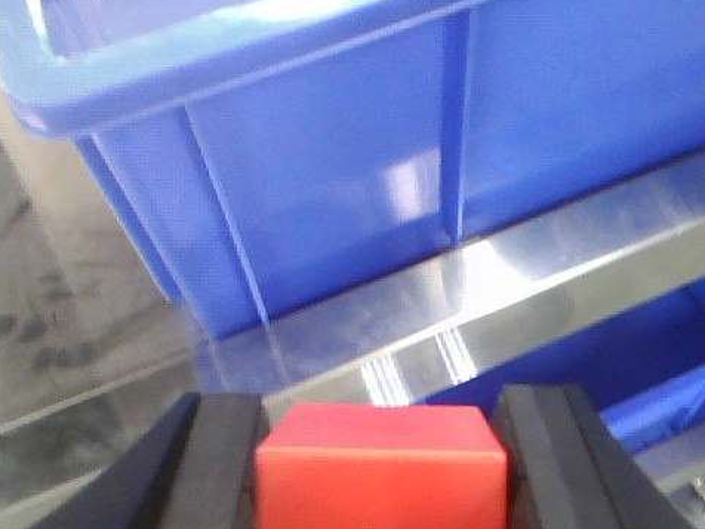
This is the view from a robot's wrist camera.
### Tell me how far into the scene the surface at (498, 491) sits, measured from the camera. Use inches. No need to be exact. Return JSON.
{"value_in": 4}

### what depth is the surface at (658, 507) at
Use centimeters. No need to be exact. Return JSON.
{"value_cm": 9}

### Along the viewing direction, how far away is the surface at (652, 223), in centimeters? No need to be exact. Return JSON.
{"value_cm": 34}

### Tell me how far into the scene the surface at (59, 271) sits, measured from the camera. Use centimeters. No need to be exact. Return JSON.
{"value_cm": 39}

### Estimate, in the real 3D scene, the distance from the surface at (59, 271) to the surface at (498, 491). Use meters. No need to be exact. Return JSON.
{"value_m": 0.33}

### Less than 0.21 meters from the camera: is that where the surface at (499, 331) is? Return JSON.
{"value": false}

